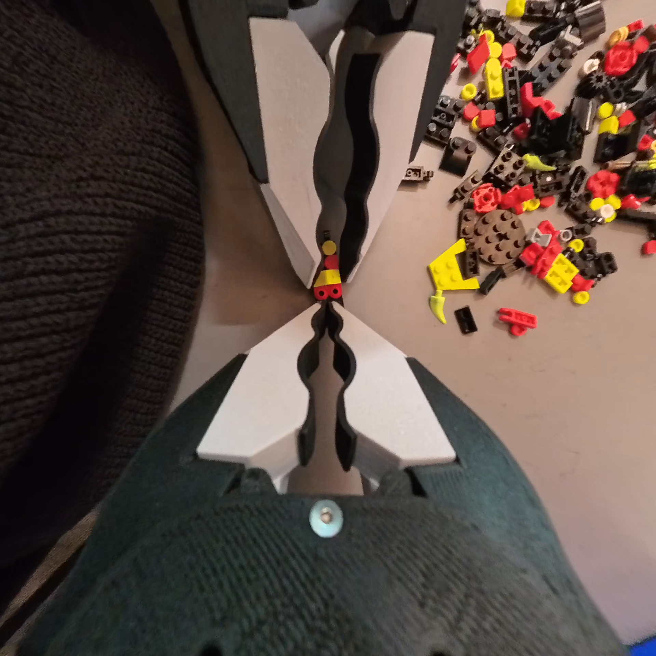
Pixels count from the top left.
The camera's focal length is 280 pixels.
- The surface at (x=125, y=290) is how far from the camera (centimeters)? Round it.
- Its depth is about 12 centimeters.
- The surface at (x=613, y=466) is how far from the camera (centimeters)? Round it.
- Its depth is about 18 centimeters.
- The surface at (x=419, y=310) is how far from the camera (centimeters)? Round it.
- Its depth is about 17 centimeters.
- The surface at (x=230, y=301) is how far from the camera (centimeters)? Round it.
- Its depth is about 16 centimeters.
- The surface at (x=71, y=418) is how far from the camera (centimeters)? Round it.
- Its depth is about 12 centimeters.
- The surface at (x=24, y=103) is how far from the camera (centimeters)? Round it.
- Its depth is about 9 centimeters.
